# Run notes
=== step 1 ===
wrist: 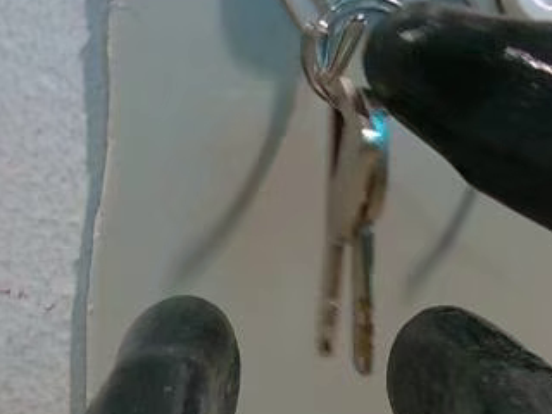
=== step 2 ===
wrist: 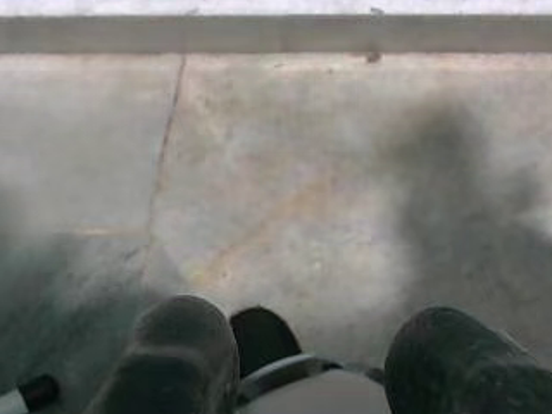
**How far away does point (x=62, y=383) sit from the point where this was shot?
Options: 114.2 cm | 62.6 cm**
62.6 cm

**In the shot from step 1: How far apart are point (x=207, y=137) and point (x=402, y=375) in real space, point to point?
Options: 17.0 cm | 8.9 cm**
8.9 cm

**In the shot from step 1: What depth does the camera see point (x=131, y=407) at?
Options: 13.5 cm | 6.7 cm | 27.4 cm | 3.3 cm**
6.7 cm

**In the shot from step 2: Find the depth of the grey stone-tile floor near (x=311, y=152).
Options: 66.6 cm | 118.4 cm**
66.6 cm

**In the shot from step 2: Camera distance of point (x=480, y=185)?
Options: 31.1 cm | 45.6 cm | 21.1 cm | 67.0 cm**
67.0 cm

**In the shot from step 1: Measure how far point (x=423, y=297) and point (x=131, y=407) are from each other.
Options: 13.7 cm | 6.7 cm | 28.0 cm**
13.7 cm

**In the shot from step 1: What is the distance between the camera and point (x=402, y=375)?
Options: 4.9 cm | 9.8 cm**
9.8 cm

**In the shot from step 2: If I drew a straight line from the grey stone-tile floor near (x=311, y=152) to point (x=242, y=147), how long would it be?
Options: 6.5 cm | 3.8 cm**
6.5 cm

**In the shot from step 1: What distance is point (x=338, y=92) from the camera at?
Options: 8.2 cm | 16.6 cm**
16.6 cm

